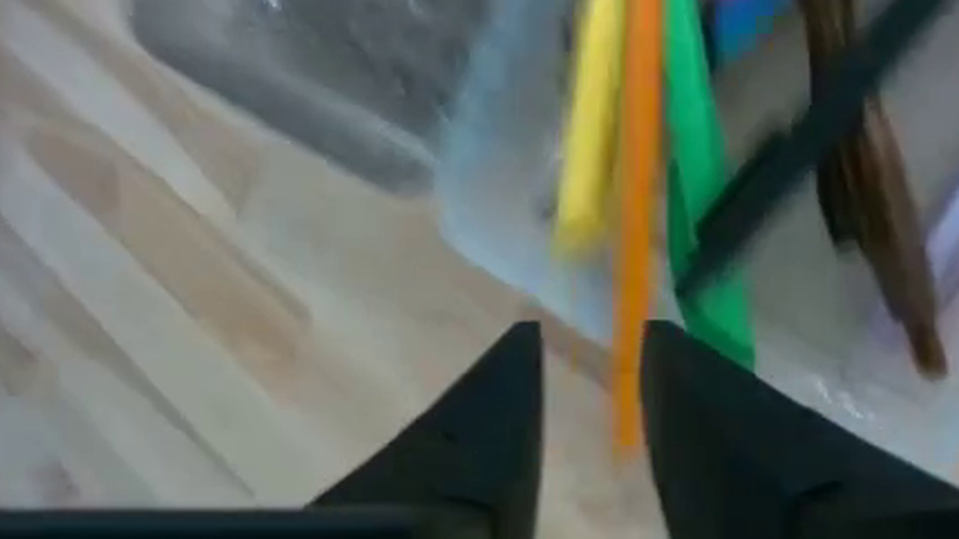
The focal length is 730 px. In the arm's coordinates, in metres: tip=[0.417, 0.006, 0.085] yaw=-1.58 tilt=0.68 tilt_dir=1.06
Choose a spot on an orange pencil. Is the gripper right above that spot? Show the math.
Orange pencil: at (647, 142)
Going straight down, the gripper lands at: (759, 310)
Gap right in the image ≈ -0.021 m
Gap up in the image ≈ 0.038 m
Image right, in the arm's axes = (cos(yaw), sin(yaw)) = (cos(-1.58), sin(-1.58)) = (-0.009, -1.000)
Image up, in the arm's axes = (-sin(yaw), cos(yaw)) = (1.000, -0.009)
Move = gap right * image right + gap up * image up = -0.021 * (-0.009, -1.000) + 0.038 * (1.000, -0.009) = (0.038, 0.021) m
New position = tip + move = (0.417, 0.006) + (0.038, 0.021) = (0.455, 0.027) m
Distance to move = sqrt(0.038^2 + 0.021^2) = 0.043 m
Lined up (within 0.02 m)? 0.043 >= 0.02, so no
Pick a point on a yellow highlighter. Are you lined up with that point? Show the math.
Yellow highlighter: at (589, 150)
Going straight down, the gripper lands at: (759, 310)
Gap right in the image ≈ -0.040 m
Gap up in the image ≈ 0.037 m
Image right, in the arm's axes = (cos(yaw), sin(yaw)) = (cos(-1.58), sin(-1.58)) = (-0.009, -1.000)
Image up, in the arm's axes = (-sin(yaw), cos(yaw)) = (1.000, -0.009)
Move = gap right * image right + gap up * image up = -0.040 * (-0.009, -1.000) + 0.037 * (1.000, -0.009) = (0.037, 0.040) m
New position = tip + move = (0.417, 0.006) + (0.037, 0.040) = (0.454, 0.046) m
Distance to move = sqrt(0.037^2 + 0.040^2) = 0.054 m
Lined up (within 0.02 m)? 0.054 >= 0.02, so no
